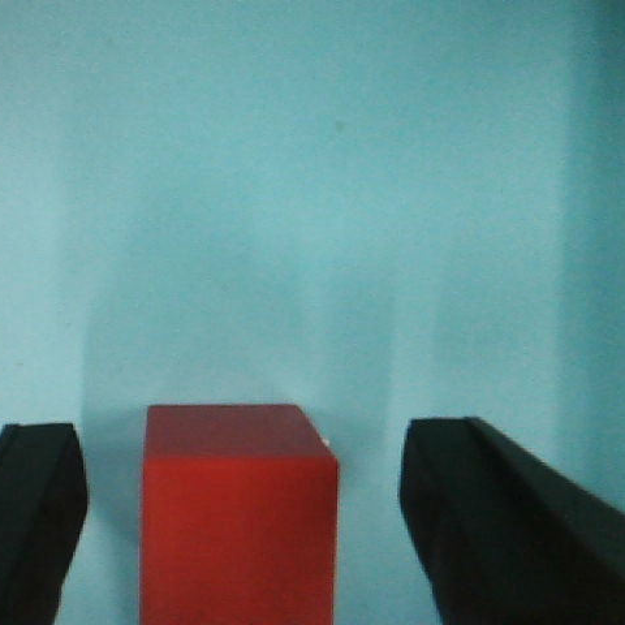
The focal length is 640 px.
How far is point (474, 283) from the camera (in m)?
0.166
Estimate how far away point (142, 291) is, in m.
0.152
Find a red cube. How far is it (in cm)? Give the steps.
Pixel: (238, 478)
Edge pixels: (142, 514), (336, 514)
Size in the image = 336 − 142 = 194 px
Physical size ≈ 3.6 cm
Depth = focal length × physical size ÷ size in the image = 640 × 3.6 ÷ 194 = 11.9 cm
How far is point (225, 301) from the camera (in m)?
0.155
